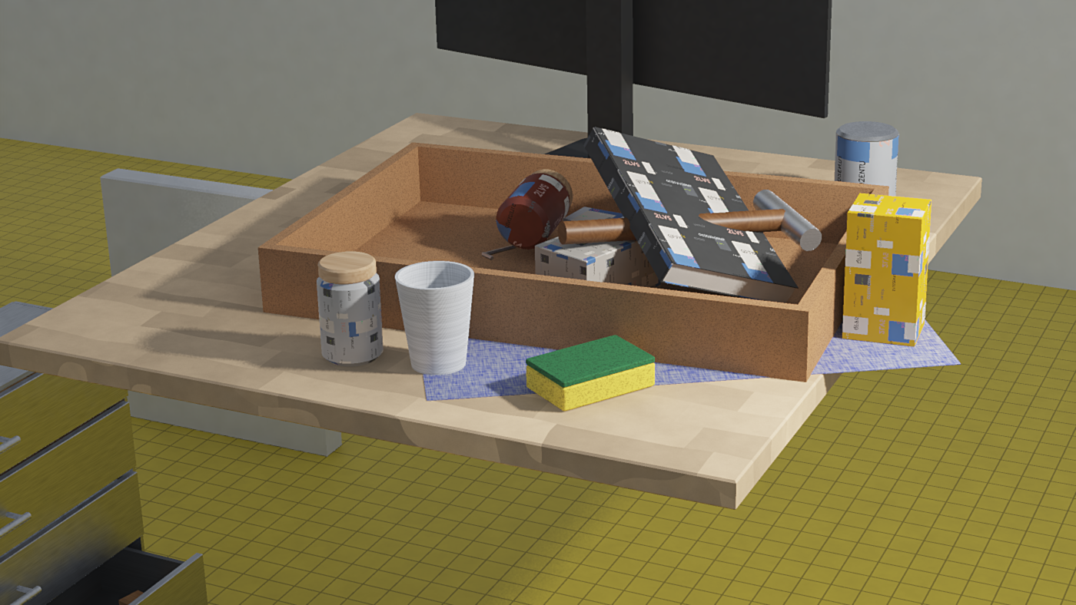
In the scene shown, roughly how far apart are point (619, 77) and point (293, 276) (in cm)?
58.4

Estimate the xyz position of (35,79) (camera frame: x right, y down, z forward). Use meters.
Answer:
(-1.567, -0.696, 5.858)

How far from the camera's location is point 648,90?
16.133 ft

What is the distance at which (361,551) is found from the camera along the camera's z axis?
3.466 metres

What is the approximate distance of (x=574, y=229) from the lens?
196.8 centimetres

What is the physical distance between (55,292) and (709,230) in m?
3.054

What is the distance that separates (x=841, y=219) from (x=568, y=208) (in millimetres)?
317

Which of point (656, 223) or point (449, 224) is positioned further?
point (449, 224)

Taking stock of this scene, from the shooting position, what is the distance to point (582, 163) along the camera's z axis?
2.267 m

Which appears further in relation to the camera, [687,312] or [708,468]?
[687,312]

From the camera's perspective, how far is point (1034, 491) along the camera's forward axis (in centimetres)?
362.3

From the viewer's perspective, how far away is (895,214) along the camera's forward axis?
1.869m

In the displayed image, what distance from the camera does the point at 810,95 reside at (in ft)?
7.367

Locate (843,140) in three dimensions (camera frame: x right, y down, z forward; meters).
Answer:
(0.363, -0.193, 2.229)

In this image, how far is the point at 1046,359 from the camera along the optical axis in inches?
165.48

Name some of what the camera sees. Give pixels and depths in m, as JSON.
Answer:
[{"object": "jar", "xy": [534, 209], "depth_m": 2.120}, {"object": "hammer", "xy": [747, 221], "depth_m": 2.045}]

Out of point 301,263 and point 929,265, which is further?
point 929,265

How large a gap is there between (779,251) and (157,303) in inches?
27.86
